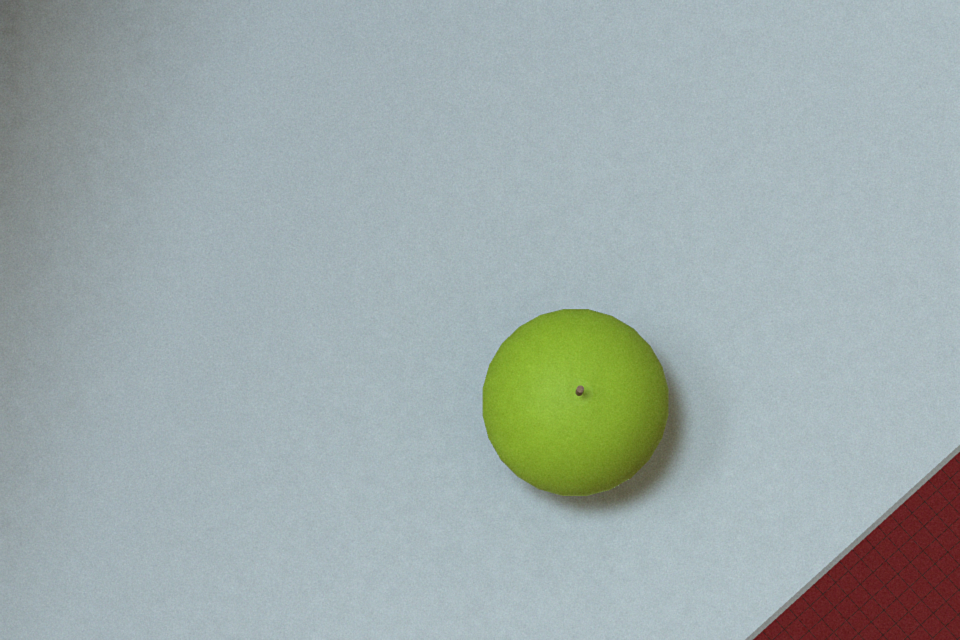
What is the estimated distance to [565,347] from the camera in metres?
0.923

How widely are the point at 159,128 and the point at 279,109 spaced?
0.148ft

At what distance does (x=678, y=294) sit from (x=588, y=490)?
0.301 ft

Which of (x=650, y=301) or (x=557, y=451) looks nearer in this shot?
(x=557, y=451)

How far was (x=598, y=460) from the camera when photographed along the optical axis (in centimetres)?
92.2

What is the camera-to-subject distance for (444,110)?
993 millimetres

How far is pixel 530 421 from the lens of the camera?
36.22 inches

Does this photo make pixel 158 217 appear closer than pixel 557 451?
No

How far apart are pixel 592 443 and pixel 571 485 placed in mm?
20

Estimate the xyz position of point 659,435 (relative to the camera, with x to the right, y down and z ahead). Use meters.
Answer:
(0.063, 0.041, 0.936)

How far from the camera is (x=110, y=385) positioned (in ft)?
3.208

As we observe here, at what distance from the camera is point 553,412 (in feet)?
3.009

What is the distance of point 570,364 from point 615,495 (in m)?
0.075

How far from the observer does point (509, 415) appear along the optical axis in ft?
3.035

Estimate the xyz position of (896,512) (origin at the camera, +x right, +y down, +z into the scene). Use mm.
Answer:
(289, 133, 1848)

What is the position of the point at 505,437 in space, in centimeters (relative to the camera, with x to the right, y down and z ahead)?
(0.9, 4.1, 92.9)

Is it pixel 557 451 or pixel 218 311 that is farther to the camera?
pixel 218 311

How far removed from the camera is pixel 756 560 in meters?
0.970

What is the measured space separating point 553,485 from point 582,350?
1.96 inches

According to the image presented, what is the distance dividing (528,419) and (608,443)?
2.9 centimetres

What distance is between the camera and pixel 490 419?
36.80 inches
